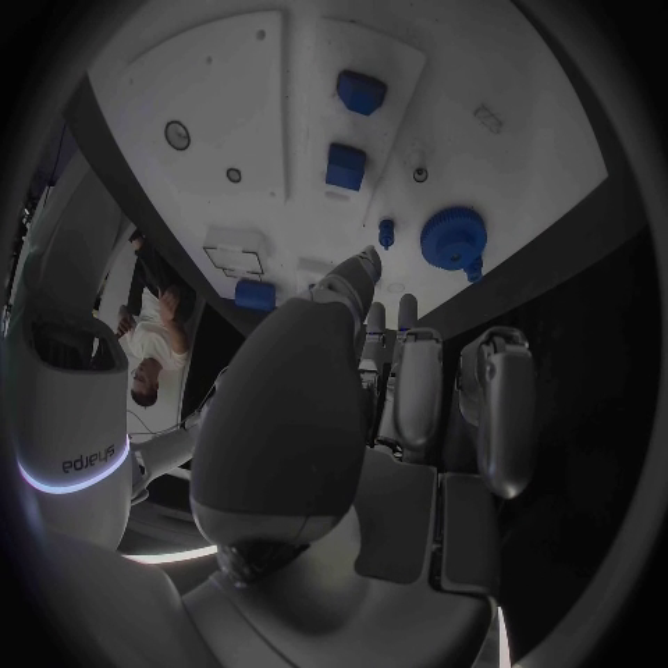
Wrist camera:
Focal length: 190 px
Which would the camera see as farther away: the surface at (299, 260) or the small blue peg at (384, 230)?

The surface at (299, 260)

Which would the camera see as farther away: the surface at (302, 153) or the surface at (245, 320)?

The surface at (245, 320)

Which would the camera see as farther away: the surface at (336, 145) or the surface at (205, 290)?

The surface at (205, 290)

